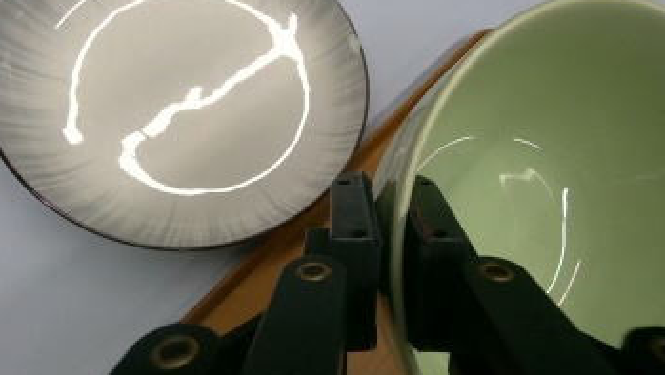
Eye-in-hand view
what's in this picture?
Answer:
A dark gripper has its jaws on either side of a light green bowl's rim, with a shiny grey dark-rimmed plate to the left and a brown wood-like piece underneath, on a pale surface.
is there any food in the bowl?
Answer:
No, the part of the bowl in view is empty.
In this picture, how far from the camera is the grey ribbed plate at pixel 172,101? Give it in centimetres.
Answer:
27.8 centimeters
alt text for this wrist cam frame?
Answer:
A black gripper straddles the rim of a pale green bowl, with a grey plate beside it.
